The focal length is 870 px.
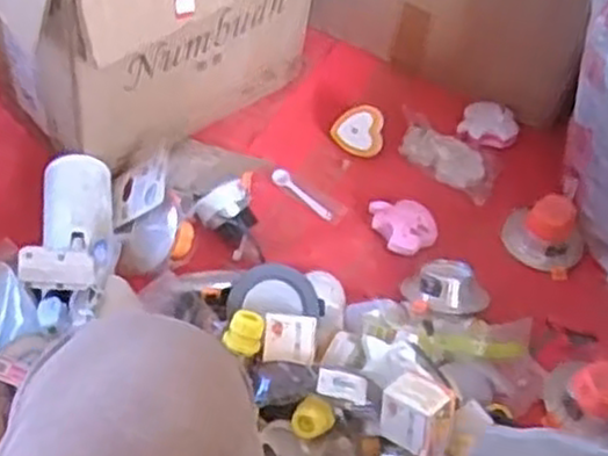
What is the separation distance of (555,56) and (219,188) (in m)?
0.458

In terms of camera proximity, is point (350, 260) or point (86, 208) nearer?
point (86, 208)

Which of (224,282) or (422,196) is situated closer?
(224,282)

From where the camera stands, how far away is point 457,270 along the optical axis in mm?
1005

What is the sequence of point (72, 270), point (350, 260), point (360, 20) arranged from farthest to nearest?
point (360, 20) → point (350, 260) → point (72, 270)

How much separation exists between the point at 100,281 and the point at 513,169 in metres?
0.577

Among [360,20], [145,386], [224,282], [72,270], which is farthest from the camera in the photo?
[360,20]

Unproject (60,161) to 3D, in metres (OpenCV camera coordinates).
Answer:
(-0.277, -0.076, 0.982)

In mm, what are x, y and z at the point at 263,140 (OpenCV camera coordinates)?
(-53, -116, 1161)

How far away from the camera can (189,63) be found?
1020 mm

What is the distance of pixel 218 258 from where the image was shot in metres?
1.021

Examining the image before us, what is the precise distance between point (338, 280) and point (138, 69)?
338 millimetres

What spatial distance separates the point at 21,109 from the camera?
1077mm

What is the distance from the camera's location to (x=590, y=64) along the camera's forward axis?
938mm

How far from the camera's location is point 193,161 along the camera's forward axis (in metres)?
1.078

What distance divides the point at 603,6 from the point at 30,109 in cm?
65.0

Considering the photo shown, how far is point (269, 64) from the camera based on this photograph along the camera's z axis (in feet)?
3.830

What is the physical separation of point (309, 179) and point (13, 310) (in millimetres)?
414

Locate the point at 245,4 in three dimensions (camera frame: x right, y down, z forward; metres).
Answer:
(-0.069, -0.261, 1.018)

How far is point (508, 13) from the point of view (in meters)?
1.093

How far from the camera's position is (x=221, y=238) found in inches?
40.19

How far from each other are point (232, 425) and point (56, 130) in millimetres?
684

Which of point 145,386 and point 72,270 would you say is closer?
point 145,386
